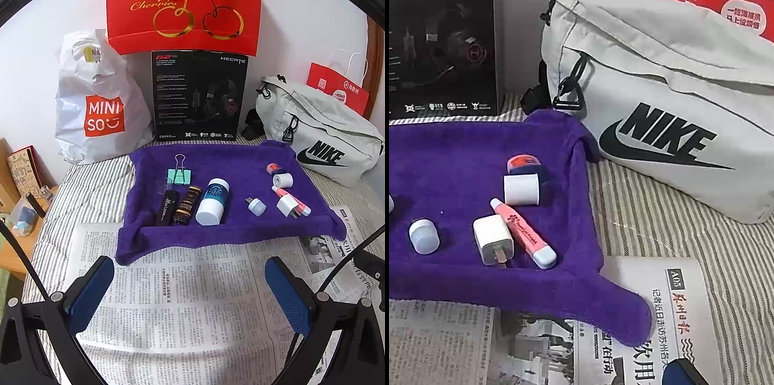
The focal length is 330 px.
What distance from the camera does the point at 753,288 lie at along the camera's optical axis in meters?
0.279

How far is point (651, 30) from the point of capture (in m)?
0.318

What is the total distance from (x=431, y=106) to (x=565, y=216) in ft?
0.885

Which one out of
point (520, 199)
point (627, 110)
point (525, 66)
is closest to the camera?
point (520, 199)

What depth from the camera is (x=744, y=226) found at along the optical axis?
1.138 feet

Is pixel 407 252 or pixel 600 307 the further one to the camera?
pixel 407 252

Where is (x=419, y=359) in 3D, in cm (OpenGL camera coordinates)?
(-11.1, -11.3, -18.7)

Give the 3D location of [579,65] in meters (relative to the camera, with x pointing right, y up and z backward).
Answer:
(0.002, 0.133, -0.329)

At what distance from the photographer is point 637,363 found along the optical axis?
210 mm

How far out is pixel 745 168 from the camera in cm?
30.2

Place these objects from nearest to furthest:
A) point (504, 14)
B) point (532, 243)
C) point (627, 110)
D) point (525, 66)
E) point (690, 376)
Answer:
point (690, 376), point (532, 243), point (627, 110), point (504, 14), point (525, 66)

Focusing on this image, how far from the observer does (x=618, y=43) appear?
0.327m

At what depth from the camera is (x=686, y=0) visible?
0.369m

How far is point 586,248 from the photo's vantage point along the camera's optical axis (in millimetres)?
242

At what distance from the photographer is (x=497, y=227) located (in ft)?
0.820

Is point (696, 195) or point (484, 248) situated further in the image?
point (696, 195)

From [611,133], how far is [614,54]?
8.5 cm

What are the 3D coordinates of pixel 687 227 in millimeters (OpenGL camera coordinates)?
(109, -31, -326)

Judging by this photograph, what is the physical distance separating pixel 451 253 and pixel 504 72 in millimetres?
326

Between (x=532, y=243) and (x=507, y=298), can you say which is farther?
(x=532, y=243)

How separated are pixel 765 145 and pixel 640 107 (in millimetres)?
128

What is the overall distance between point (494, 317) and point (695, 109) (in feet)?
0.851

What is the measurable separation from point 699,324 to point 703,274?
0.056 meters
